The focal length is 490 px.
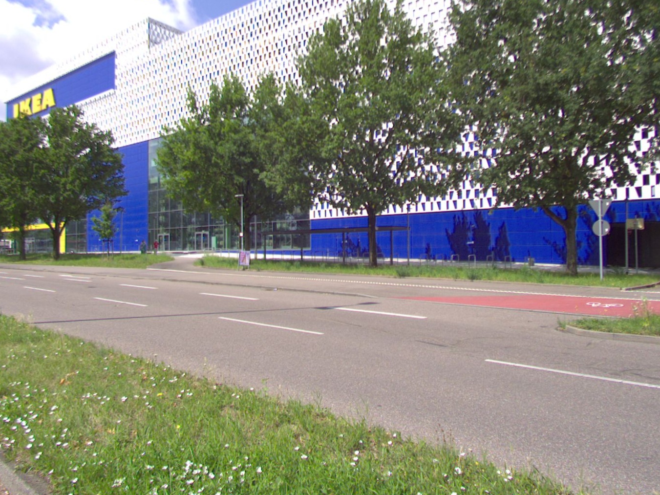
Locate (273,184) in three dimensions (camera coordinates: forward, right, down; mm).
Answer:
(29188, -3422, -3675)

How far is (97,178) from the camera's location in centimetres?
5116

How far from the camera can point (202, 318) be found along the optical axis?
10647 millimetres

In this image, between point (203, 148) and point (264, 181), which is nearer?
point (264, 181)

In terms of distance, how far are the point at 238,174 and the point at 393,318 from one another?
24076 mm

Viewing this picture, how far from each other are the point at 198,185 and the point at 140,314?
75.0 feet

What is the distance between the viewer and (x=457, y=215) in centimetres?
4021

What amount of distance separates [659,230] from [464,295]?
31733mm

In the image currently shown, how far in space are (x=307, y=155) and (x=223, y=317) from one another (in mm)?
16632

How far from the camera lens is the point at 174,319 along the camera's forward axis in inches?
411

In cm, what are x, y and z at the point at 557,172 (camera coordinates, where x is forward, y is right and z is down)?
(2264, 1053, -340)

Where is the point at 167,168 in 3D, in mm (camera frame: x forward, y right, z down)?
(36668, -12305, -5841)

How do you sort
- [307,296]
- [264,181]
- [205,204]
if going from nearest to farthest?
1. [307,296]
2. [264,181]
3. [205,204]

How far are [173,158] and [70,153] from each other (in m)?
20.3

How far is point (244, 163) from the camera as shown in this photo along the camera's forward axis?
1263 inches

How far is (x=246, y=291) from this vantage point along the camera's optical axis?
19.3 m

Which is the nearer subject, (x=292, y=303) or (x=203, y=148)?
(x=292, y=303)

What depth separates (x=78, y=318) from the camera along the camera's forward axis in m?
10.1

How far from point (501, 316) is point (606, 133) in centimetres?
1394

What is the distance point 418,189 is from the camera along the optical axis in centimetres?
2707

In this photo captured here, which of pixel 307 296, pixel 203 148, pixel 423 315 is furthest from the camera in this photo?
pixel 203 148

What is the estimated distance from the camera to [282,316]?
11.2 meters

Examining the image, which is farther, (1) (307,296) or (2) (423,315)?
(1) (307,296)
